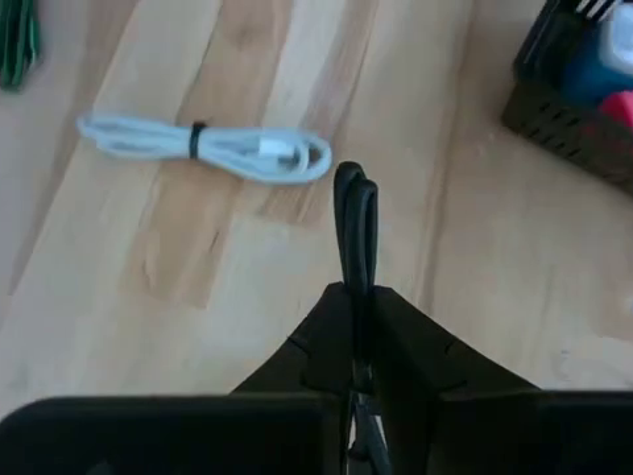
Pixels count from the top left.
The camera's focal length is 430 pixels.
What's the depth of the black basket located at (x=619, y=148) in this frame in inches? around 7.2 inches
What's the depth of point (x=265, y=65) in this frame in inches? around 9.1 inches
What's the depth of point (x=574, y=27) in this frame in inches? around 9.0 inches
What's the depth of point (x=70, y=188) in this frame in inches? around 8.3 inches
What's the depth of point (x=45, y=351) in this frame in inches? around 7.6 inches
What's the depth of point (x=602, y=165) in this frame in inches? around 8.0 inches
